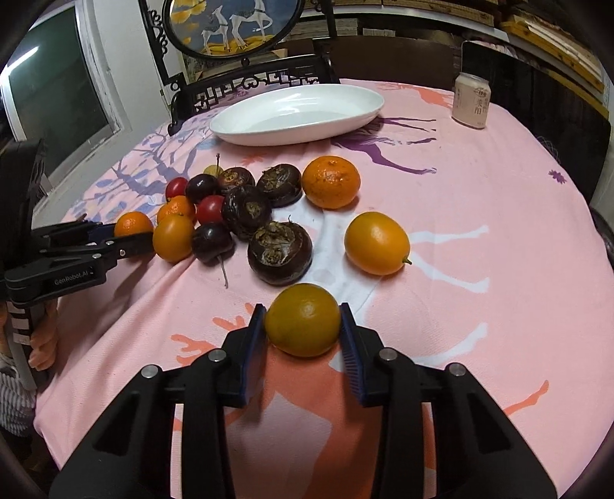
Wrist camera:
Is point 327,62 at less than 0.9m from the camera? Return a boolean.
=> true
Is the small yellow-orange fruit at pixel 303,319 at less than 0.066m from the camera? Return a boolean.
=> false
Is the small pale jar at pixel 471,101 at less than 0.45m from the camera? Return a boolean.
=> true
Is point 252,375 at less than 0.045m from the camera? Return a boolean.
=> false
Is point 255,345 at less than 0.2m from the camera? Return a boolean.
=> true
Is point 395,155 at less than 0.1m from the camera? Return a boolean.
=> false
